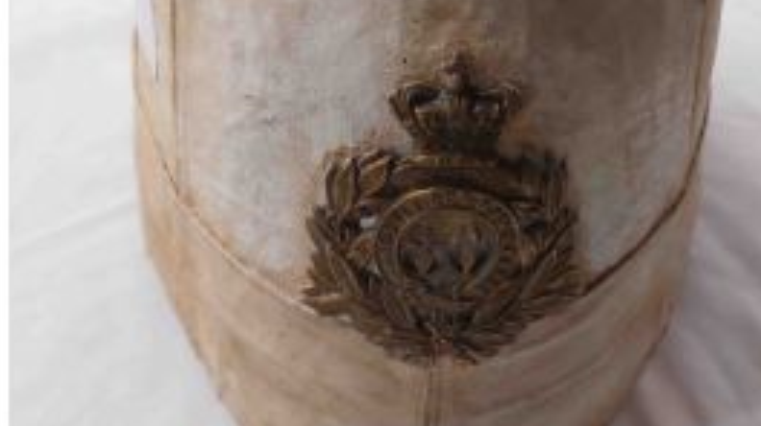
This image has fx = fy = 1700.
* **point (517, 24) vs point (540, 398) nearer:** Point (517, 24).
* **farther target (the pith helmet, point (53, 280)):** Point (53, 280).
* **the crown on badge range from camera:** 19.0 inches.
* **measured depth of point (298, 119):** 19.8 inches.
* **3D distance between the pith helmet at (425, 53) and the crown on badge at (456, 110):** 0.7 inches.
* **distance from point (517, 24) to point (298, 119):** 2.8 inches.
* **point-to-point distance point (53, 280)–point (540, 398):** 9.4 inches.
